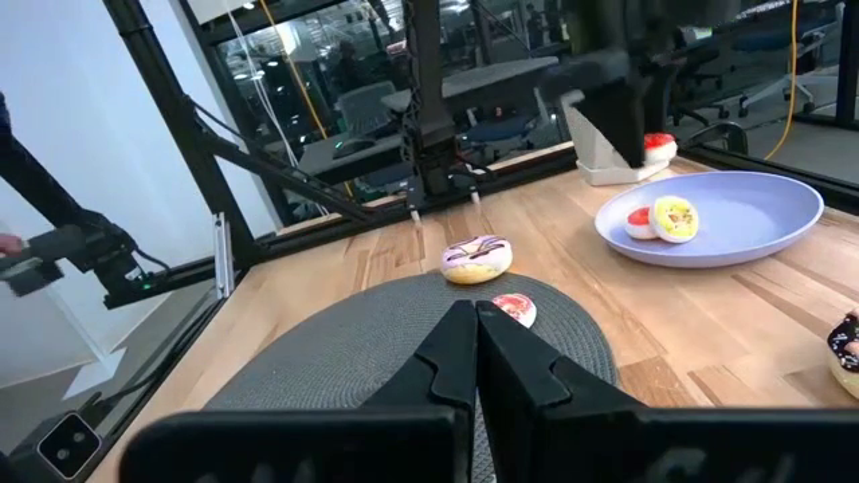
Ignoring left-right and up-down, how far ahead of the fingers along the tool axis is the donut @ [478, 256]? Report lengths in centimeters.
34.2 centimeters in the pointing direction.

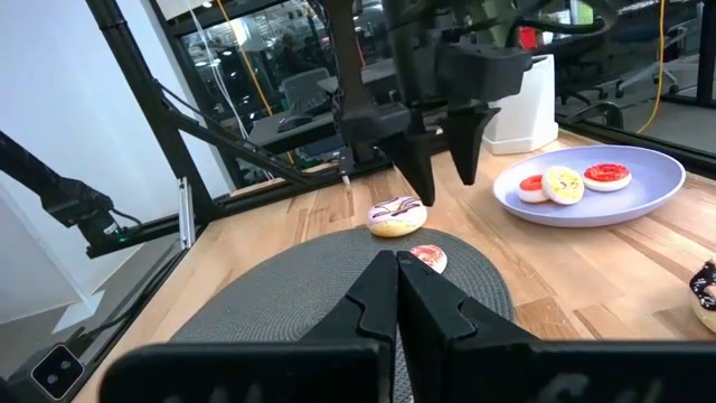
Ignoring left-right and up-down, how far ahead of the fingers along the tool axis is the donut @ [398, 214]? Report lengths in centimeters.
34.4 centimeters in the pointing direction.

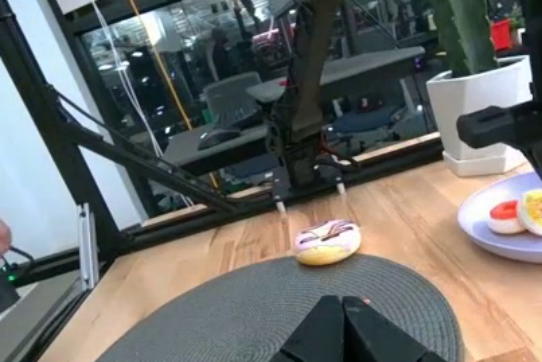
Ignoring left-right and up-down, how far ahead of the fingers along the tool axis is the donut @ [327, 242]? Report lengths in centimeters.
36.6 centimeters in the pointing direction.

